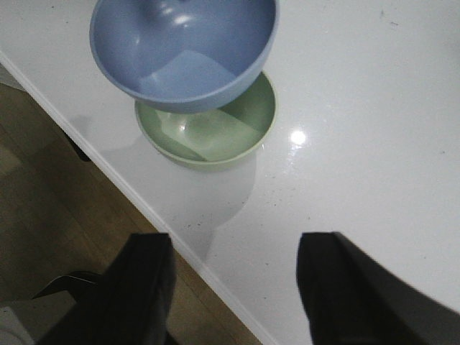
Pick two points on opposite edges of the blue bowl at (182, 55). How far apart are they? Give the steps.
Real size ≈ 12.2 cm
Edges: (93, 56), (267, 56)
Size in pixels = 267 - 93 = 174 px
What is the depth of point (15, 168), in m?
1.28
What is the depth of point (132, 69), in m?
0.30
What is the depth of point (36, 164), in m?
1.28
